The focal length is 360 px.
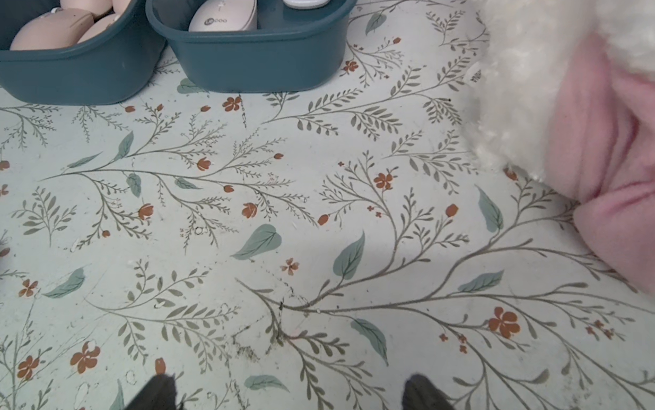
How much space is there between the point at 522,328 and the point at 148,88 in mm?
332

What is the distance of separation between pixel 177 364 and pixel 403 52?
288 mm

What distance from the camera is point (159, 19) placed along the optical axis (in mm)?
261

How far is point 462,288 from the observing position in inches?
8.77

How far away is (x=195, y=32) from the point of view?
0.246 meters

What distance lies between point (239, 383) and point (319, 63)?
215 millimetres

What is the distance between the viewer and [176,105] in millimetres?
298

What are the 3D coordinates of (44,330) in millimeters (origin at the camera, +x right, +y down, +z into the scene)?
(-181, 74, 210)

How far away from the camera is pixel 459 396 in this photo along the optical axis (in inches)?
7.74

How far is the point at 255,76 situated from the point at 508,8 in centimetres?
17.5

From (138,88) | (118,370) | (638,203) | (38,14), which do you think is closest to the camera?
(638,203)

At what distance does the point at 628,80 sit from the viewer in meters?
0.150

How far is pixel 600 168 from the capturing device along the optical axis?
0.607 ft

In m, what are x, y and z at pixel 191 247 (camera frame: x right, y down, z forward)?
(-0.094, 0.027, 0.235)

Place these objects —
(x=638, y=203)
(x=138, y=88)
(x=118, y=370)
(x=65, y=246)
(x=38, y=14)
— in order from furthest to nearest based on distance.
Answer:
1. (x=38, y=14)
2. (x=138, y=88)
3. (x=65, y=246)
4. (x=118, y=370)
5. (x=638, y=203)

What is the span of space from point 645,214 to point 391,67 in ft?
0.664

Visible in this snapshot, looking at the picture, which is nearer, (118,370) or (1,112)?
(118,370)

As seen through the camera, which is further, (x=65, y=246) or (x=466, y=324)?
(x=65, y=246)

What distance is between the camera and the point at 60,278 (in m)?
0.226

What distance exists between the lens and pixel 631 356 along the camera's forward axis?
0.677 ft

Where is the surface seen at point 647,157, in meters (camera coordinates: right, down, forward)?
(0.127, -0.018, 0.158)

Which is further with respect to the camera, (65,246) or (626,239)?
(65,246)
